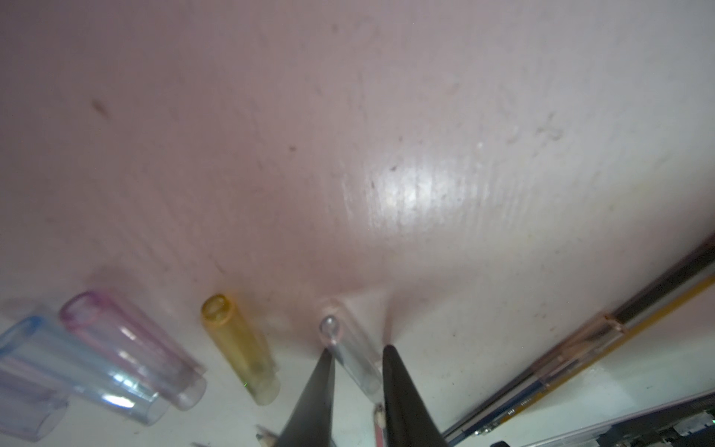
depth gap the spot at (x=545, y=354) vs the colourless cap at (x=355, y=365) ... 3 cm
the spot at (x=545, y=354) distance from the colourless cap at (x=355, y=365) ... 11 cm
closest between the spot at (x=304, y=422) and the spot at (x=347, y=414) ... the spot at (x=304, y=422)
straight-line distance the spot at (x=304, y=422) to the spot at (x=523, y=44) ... 9 cm
